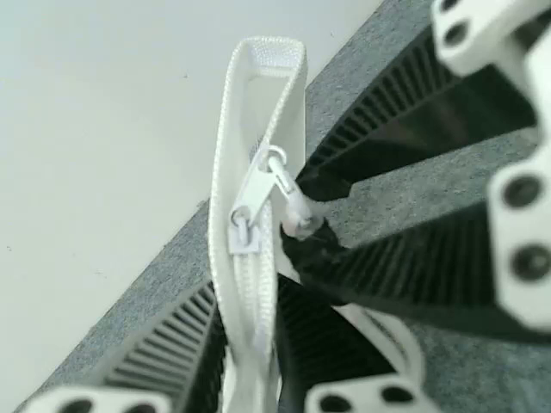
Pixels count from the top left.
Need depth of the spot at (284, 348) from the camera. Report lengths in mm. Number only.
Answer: 94
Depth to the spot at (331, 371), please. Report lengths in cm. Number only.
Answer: 8.2
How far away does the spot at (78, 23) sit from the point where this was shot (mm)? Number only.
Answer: 378
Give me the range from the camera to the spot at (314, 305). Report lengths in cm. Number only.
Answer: 10.5
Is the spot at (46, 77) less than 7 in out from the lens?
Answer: no
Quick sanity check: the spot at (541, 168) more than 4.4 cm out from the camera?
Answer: yes
